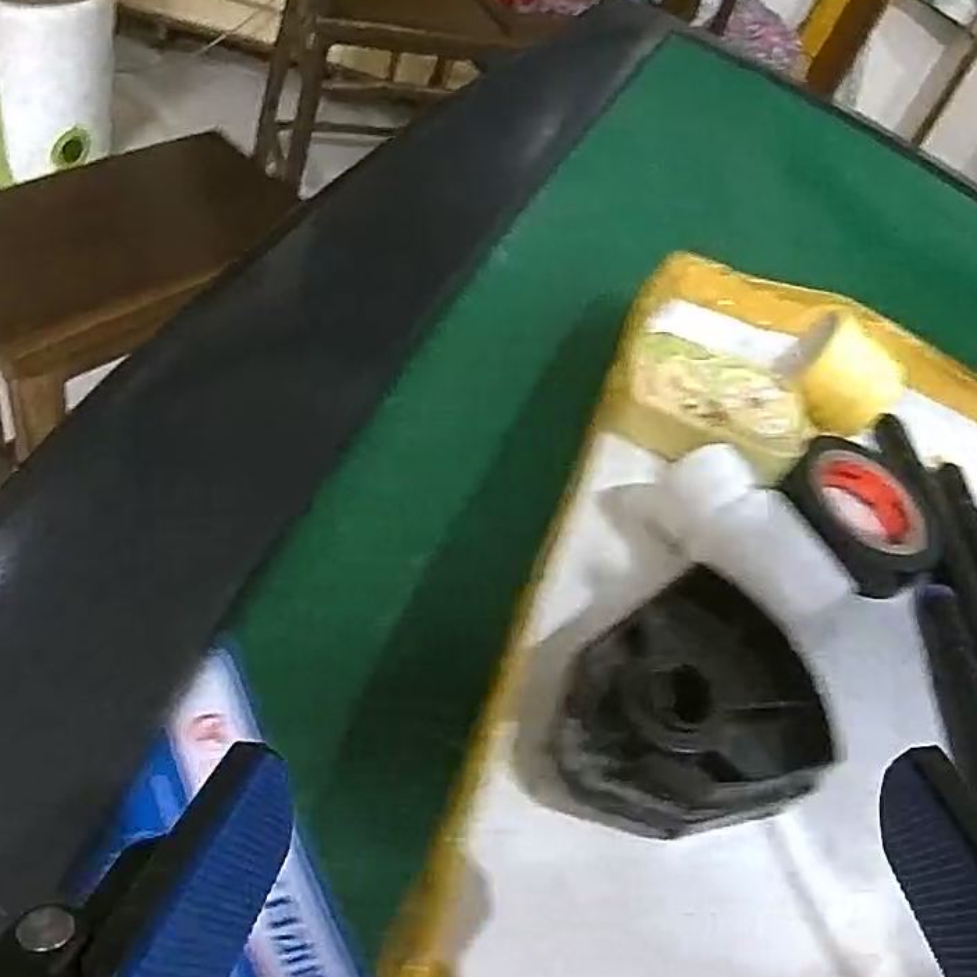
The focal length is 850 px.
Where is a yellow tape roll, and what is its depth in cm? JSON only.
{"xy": [842, 371], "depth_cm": 29.8}
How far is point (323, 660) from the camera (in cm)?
19.0
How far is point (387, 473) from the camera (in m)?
0.234
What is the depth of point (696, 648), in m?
0.202
